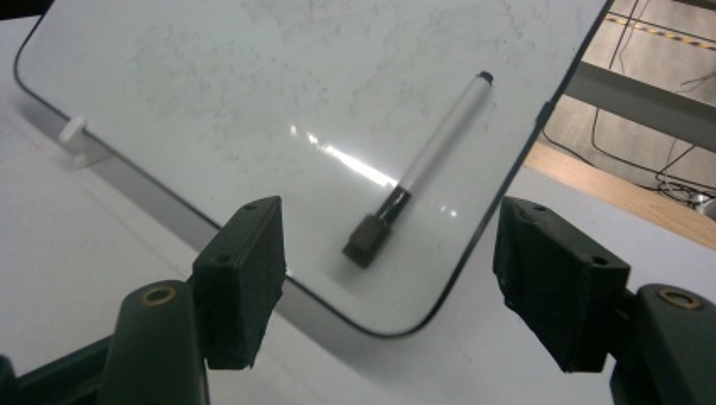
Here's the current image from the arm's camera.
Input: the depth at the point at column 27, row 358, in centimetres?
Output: Looks like 18.4 cm.
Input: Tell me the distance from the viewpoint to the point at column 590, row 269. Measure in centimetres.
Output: Maybe 6.8 cm.
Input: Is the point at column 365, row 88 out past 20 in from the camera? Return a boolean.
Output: false
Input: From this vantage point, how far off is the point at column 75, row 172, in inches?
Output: Roughly 11.0 in from the viewpoint.
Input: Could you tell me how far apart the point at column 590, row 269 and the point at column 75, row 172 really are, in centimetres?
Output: About 33.7 cm.
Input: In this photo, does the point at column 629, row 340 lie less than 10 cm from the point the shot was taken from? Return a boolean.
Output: true
